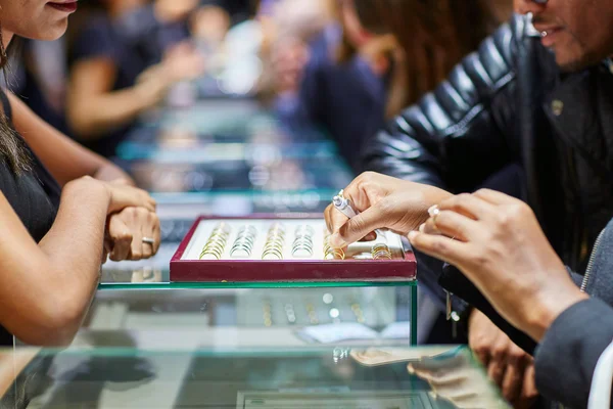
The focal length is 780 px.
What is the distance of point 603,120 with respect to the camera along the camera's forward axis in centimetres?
141

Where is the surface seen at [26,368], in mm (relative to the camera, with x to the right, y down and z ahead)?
(-346, 202, 957)

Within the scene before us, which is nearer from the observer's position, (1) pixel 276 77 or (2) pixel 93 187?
(2) pixel 93 187

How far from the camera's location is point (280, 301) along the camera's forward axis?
3.94 feet

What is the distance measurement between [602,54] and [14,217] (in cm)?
102

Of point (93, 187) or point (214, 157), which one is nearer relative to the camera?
point (93, 187)

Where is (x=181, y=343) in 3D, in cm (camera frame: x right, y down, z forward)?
(-18, 20, 112)

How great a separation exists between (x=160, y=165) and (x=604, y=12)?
60.1 inches

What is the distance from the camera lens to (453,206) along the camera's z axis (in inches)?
33.2

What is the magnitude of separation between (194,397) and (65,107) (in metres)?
3.65

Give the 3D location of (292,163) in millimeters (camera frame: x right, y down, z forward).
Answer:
(-46, -139, 2609)

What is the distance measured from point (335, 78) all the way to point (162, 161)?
1.31 meters

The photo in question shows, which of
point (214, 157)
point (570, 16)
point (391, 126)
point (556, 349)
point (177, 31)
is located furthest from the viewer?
point (177, 31)

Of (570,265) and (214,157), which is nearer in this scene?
(570,265)

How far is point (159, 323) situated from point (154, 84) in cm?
297

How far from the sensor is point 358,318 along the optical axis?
48.9 inches

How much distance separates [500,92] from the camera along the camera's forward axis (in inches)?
64.5

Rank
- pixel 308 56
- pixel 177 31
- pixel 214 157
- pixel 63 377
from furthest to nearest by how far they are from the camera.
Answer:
pixel 177 31 → pixel 308 56 → pixel 214 157 → pixel 63 377

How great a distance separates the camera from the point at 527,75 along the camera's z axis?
5.18 ft

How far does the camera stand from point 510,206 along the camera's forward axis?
31.7 inches

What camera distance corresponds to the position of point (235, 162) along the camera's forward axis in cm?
258

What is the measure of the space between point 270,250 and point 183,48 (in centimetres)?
416

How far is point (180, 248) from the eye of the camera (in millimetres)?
1019
